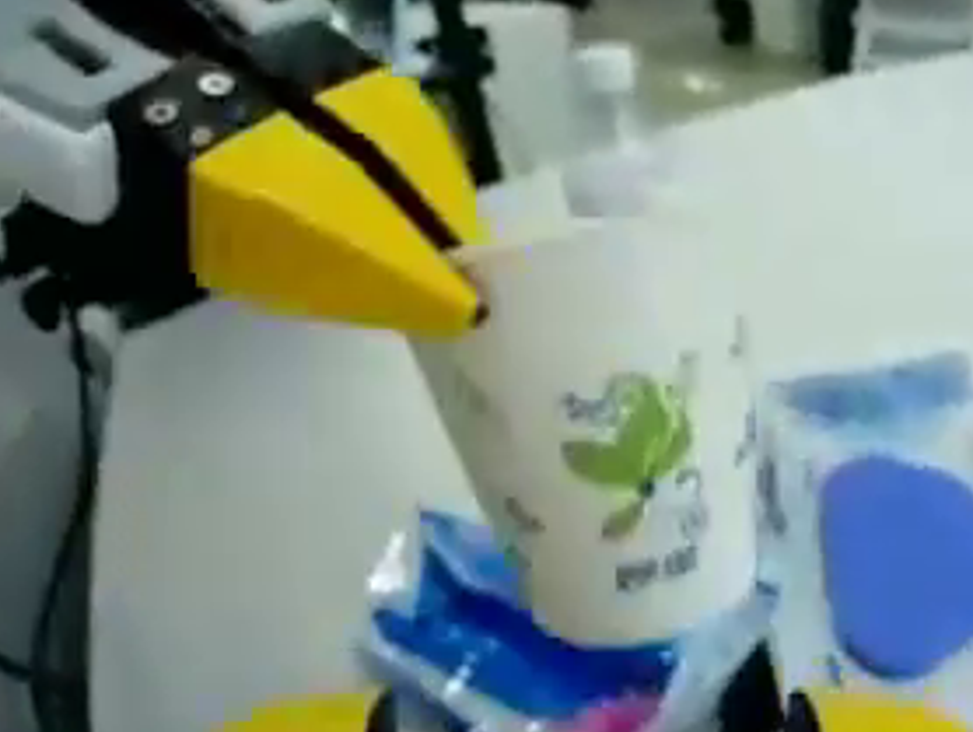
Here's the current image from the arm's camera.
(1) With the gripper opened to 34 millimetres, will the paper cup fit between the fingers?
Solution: No.
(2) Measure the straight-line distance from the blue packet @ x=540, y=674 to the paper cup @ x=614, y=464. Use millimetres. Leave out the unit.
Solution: 138
